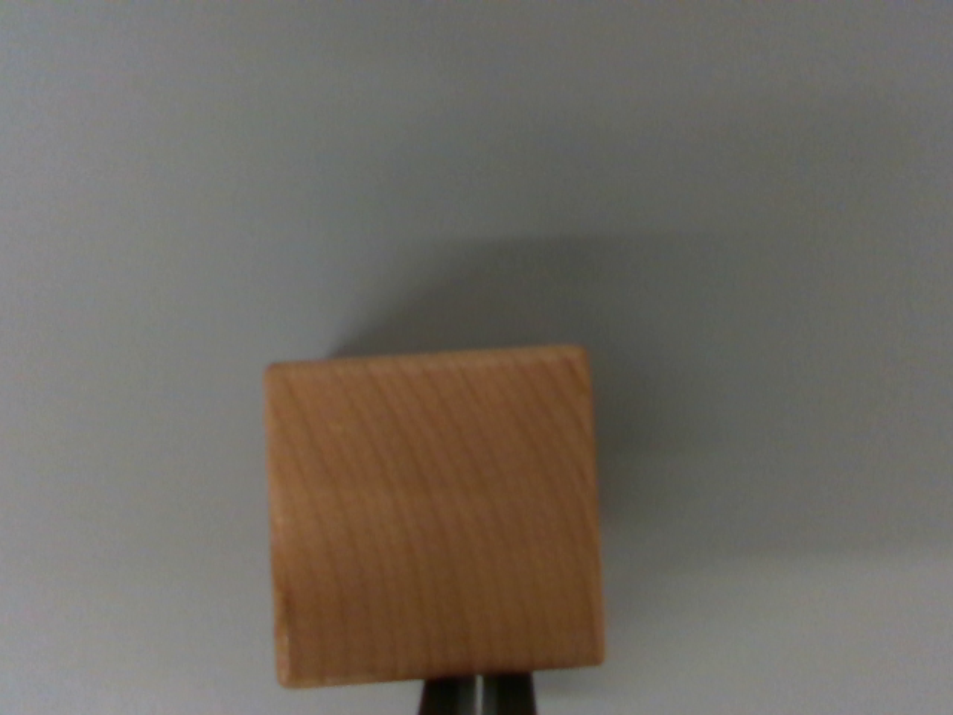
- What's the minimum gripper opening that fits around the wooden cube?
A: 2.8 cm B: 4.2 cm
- B: 4.2 cm
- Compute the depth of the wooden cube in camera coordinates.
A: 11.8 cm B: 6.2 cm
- A: 11.8 cm
